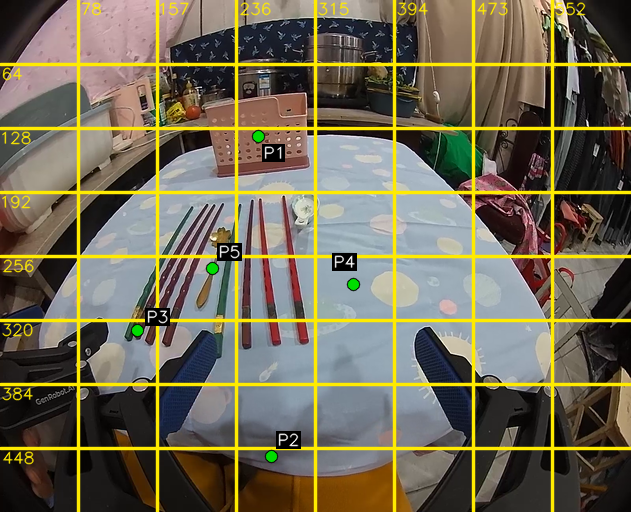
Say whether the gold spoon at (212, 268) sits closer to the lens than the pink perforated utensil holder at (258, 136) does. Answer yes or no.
Yes.
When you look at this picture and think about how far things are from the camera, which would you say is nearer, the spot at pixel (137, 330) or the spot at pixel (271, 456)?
spot at pixel (271, 456)
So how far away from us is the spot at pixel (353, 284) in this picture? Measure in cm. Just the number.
23.7
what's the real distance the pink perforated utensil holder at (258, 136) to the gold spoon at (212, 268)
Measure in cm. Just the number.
27.5
